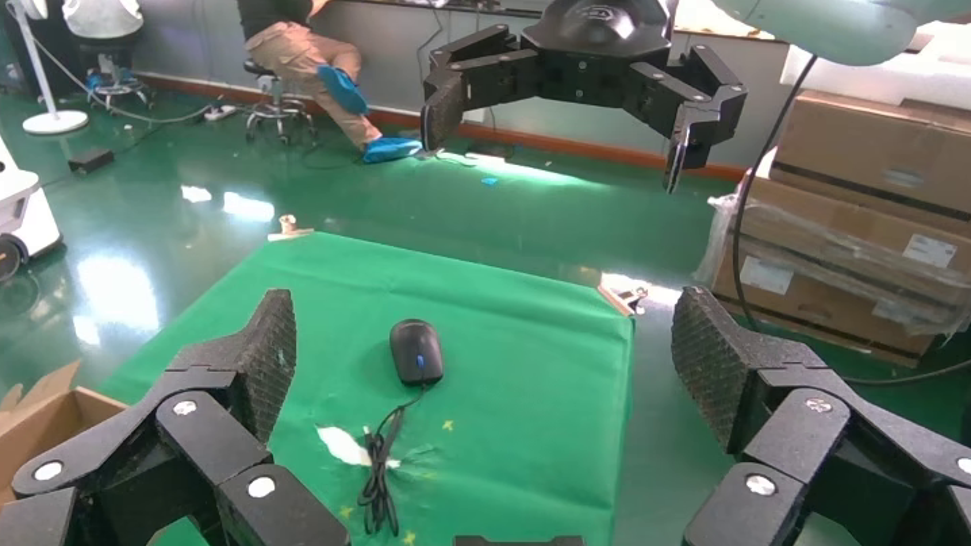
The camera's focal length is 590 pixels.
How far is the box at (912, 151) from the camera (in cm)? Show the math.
True span ≈ 32.1 cm
Edge pixels: (894, 215), (926, 106)
Span in the image = √((926 - 894)² + (215 - 106)²) = 114 px
Depth = focal length × true span / span in the image = 590 × 32.1 / 114 = 166.1 cm
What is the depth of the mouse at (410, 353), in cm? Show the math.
True span ≈ 6.0 cm
Edge pixels: (394, 357), (440, 348)
Span in the image = √((440 - 394)² + (357 - 348)²) = 47 px
Depth = focal length × true span / span in the image = 590 × 6.0 / 47 = 75.3 cm
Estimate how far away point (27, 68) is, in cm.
415.1
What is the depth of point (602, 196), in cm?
330.9
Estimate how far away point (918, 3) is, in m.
0.484
